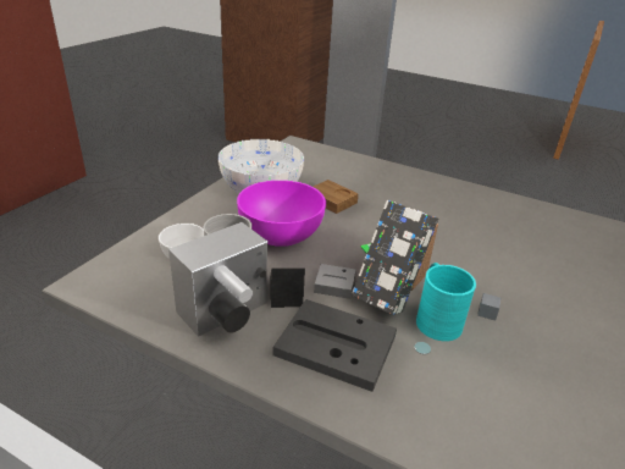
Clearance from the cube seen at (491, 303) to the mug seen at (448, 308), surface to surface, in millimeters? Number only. 34
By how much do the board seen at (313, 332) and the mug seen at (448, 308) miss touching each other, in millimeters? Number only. 42
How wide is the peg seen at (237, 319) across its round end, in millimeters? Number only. 44
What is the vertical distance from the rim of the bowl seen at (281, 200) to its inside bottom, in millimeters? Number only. 76
